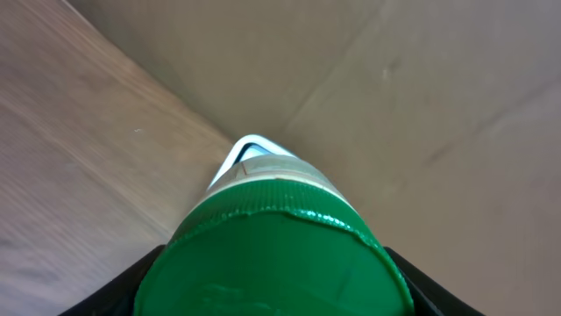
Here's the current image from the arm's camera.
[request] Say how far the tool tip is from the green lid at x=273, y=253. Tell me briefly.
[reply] The green lid at x=273, y=253 sits 3.4 cm from the gripper's fingertips.
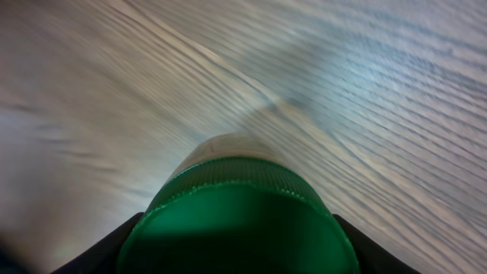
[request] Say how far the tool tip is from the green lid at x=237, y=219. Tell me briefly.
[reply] The green lid at x=237, y=219 sits 3.2 cm from the gripper's fingertips.
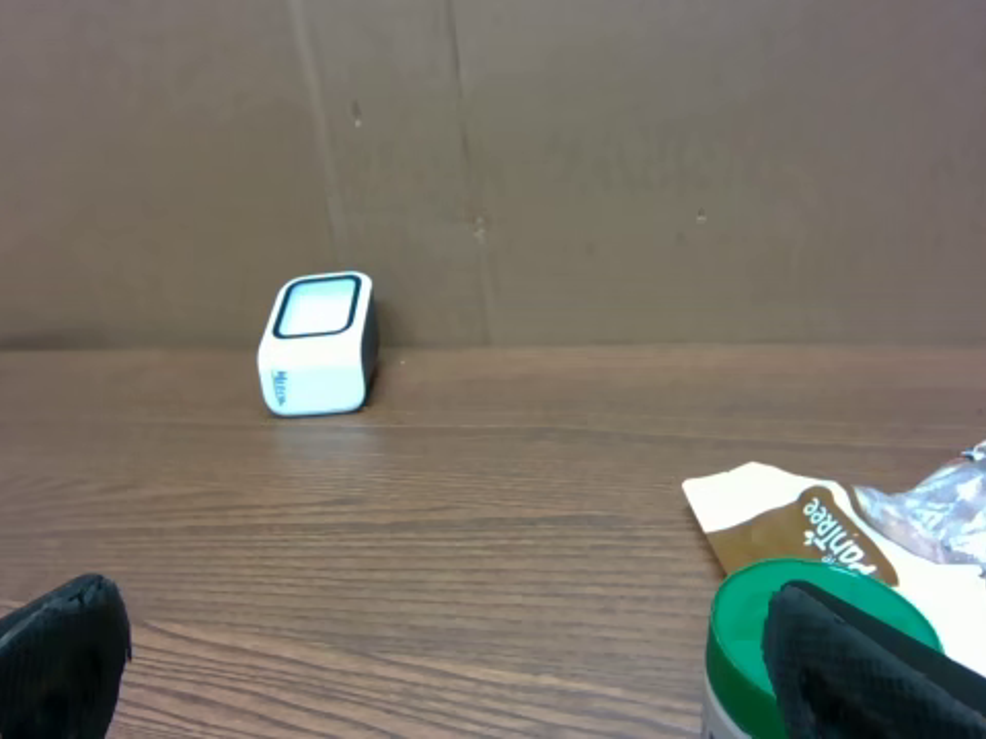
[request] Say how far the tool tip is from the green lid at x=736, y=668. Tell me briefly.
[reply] The green lid at x=736, y=668 sits 14.5 cm from the gripper's fingertips.
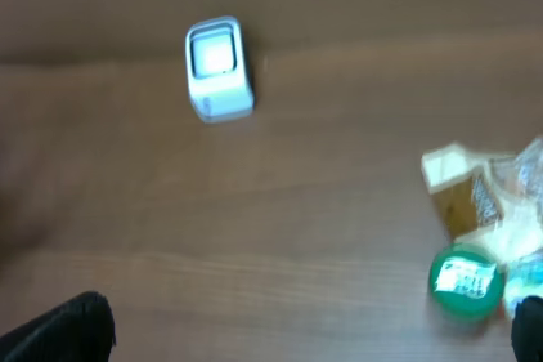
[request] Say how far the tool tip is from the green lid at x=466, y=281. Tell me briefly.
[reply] The green lid at x=466, y=281 sits 32.6 cm from the gripper's fingertips.
